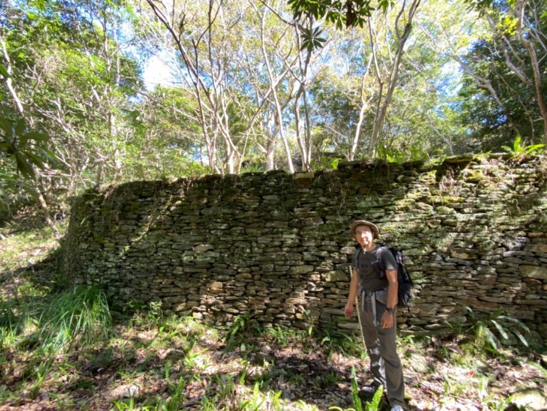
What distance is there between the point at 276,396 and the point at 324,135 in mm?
10969

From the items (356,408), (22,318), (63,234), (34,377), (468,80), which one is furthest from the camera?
(468,80)

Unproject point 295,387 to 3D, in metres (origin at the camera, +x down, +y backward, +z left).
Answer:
(1.92, -2.65, -0.23)

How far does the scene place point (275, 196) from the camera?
3.63 m

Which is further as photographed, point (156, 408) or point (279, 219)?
point (279, 219)

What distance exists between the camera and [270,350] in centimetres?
319

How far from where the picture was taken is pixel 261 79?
26.4ft

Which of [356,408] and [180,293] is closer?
[356,408]

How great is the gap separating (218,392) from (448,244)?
10.2 feet

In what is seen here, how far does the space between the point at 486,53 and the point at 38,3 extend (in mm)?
12309

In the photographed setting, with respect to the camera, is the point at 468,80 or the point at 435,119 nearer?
the point at 468,80

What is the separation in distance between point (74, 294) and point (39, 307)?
47 cm

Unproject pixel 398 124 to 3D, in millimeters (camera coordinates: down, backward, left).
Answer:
(-3641, -11874, -5648)

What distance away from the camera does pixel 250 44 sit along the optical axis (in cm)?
709

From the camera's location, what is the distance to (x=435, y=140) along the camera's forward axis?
12615mm

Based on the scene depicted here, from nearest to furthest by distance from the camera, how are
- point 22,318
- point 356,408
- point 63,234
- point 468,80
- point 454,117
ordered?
point 356,408 < point 22,318 < point 63,234 < point 468,80 < point 454,117

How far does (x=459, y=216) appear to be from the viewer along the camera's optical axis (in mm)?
3192

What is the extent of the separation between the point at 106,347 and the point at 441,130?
14.5 m

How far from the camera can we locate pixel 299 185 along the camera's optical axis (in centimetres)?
358

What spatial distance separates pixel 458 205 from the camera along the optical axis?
3.21 meters

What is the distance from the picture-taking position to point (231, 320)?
143 inches

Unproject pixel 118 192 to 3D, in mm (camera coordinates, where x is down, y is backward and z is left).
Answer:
(-204, -4105, 2507)

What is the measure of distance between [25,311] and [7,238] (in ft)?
21.6
